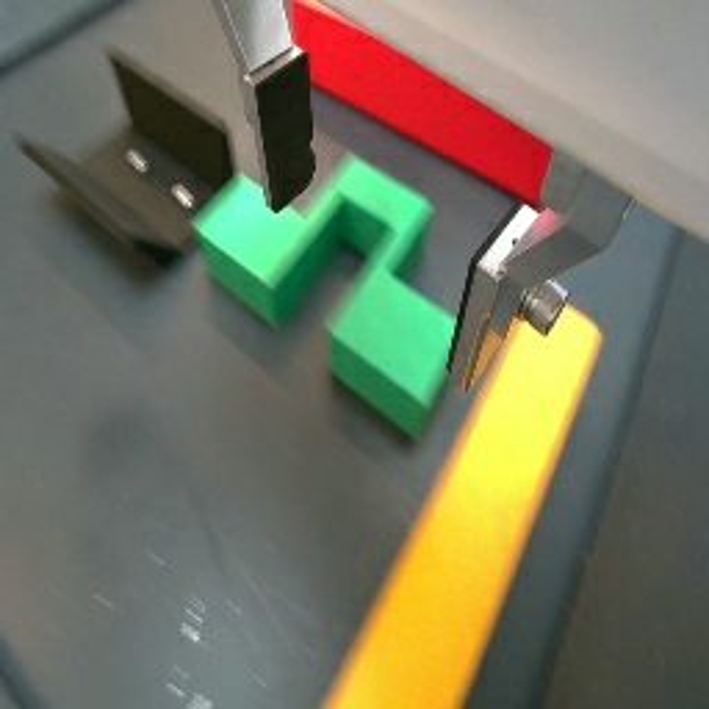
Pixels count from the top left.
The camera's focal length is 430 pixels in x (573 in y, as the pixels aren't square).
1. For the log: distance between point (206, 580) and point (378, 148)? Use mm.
267 millimeters
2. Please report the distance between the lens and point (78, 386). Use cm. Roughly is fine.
25 centimeters
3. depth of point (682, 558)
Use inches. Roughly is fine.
7 inches
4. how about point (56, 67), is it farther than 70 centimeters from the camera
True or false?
false
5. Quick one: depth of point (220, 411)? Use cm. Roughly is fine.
25 centimeters
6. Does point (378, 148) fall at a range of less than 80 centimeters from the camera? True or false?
true
